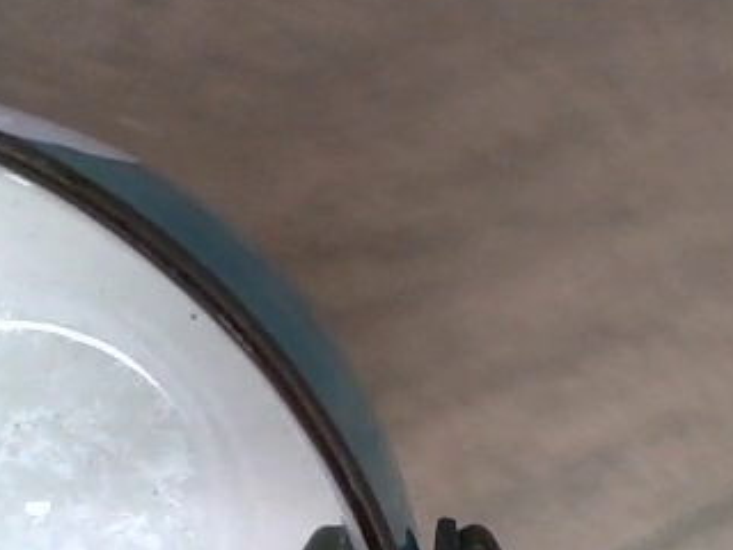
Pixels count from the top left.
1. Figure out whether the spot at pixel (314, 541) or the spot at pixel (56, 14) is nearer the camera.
the spot at pixel (314, 541)
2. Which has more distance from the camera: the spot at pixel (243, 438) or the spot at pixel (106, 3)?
the spot at pixel (106, 3)
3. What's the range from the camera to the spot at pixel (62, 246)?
10.3 centimeters
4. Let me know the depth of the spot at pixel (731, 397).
15.8 centimeters
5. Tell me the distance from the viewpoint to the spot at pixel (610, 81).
15.8 centimeters
